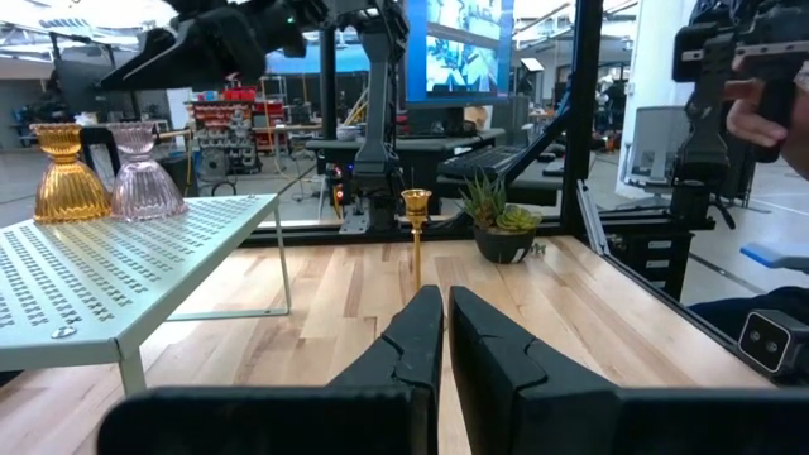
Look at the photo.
If the gripper's fingertips can go 0.25 m, is the amber ribbed holder at (71, 191) close enough to reach in a straight line? Answer in JSON.
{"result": false}
In the frame, is the gold candle stick holder at (417, 196) to the right or to the left of the amber ribbed holder at (71, 191)? Answer in JSON.
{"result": "right"}
Would 0.1 m of travel straight ahead put the fingertips further forward than the gold candle stick holder at (417, 196)? Answer in JSON.
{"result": false}
